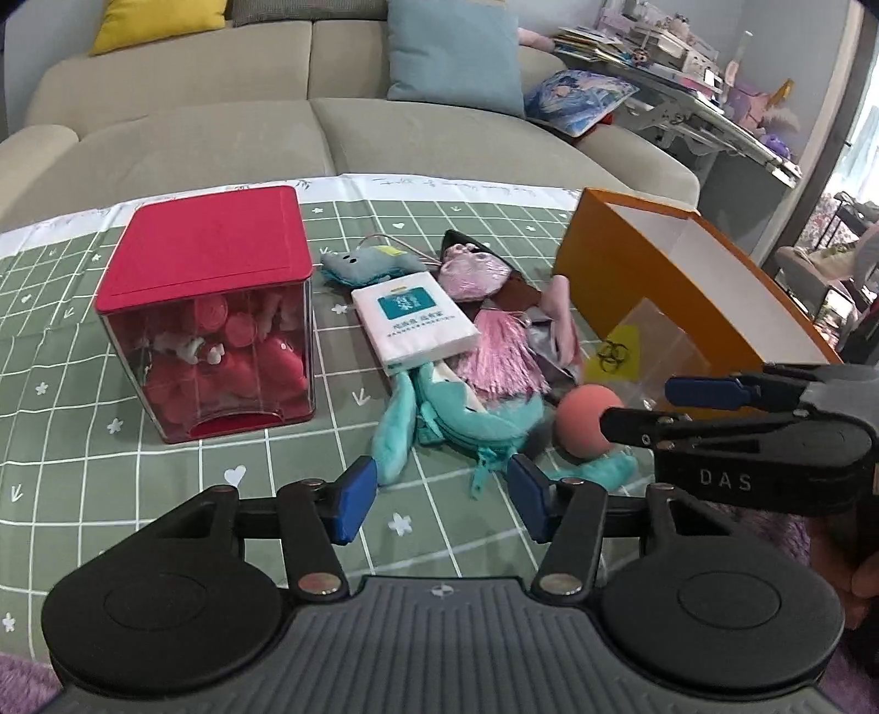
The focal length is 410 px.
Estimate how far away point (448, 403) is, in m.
0.255
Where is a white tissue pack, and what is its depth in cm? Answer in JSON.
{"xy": [412, 324], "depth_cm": 28.6}
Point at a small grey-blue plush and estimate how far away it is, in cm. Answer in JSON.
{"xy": [368, 263], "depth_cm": 34.5}
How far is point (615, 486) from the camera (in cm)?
25.1
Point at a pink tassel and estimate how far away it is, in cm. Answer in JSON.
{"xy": [500, 351], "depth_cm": 29.6}
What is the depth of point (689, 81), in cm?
88.1
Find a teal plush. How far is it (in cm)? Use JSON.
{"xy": [455, 412], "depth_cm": 25.3}
